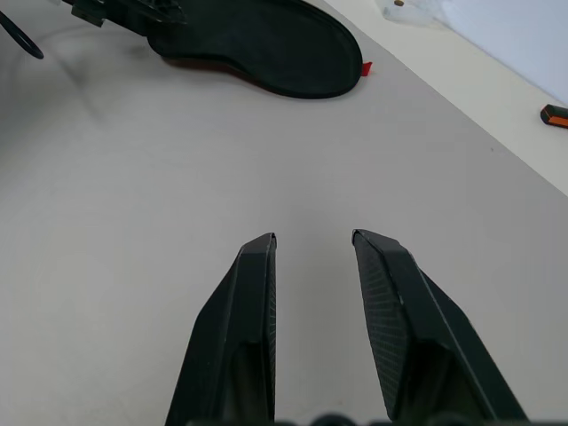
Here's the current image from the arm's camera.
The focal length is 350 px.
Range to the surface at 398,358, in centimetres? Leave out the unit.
6.6
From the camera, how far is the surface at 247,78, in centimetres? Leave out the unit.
38.9
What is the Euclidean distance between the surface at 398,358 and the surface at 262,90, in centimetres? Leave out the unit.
35.7
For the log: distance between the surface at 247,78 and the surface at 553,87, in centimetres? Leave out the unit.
48.2
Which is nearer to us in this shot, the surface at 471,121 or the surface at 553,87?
surface at 471,121
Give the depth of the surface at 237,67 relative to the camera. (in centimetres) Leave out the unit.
37.8
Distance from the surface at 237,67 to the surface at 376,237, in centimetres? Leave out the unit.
34.0
